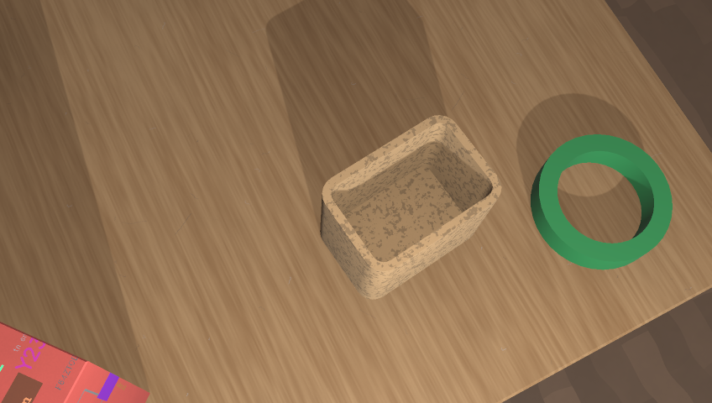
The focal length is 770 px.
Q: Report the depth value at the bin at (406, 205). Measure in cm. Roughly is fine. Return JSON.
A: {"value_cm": 60}
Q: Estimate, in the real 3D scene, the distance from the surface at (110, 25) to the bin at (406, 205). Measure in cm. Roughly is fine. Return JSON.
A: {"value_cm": 29}
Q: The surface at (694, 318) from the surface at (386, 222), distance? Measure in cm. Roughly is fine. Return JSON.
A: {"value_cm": 101}
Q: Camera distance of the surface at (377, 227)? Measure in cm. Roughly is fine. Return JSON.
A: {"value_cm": 60}
